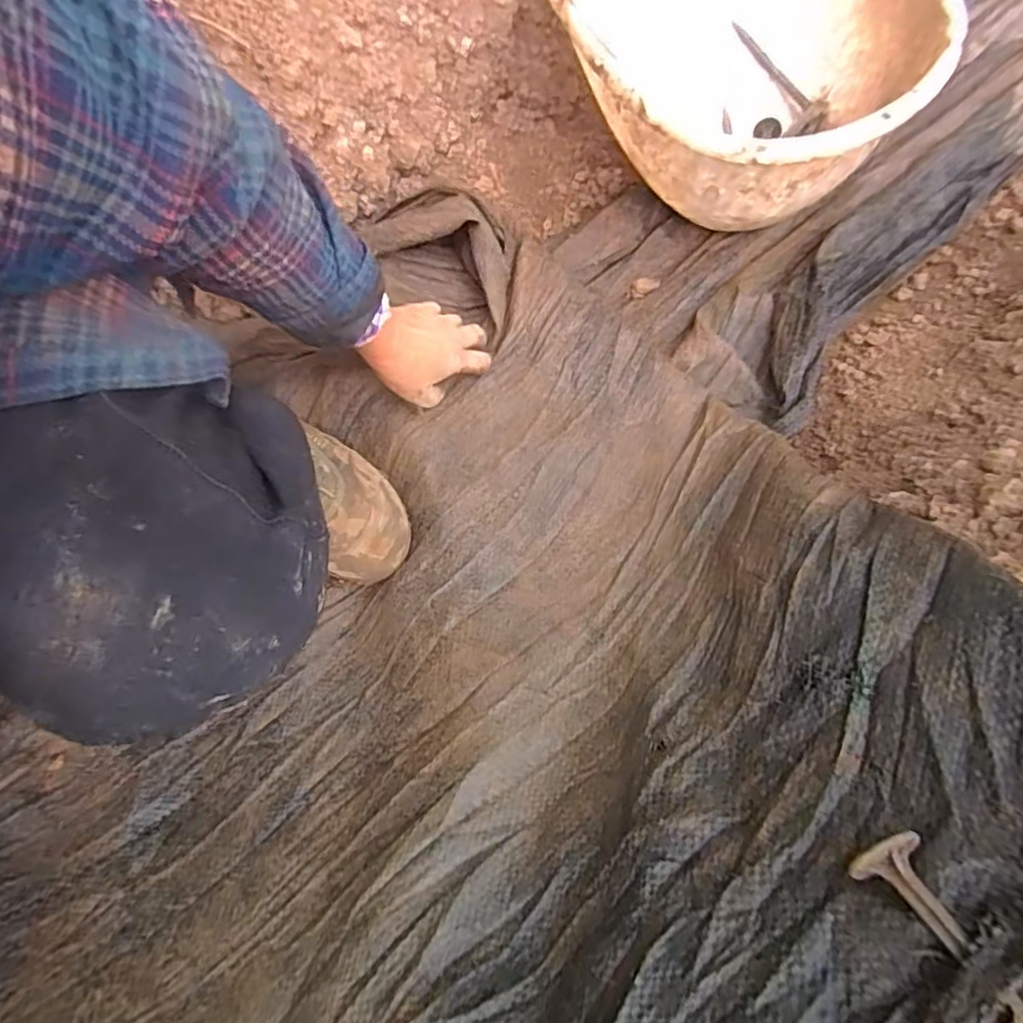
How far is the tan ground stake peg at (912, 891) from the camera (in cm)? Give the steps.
Edges: (853, 859), (969, 948)
Real size ≈ 6.0 cm
Size in pixels = √((969 - 853)² + (948 - 859)²) = 146 px
Focal length ≈ 610 px
Distance = focal length × real size / size in pixels = 610 × 6.0 / 146 = 25.1 cm
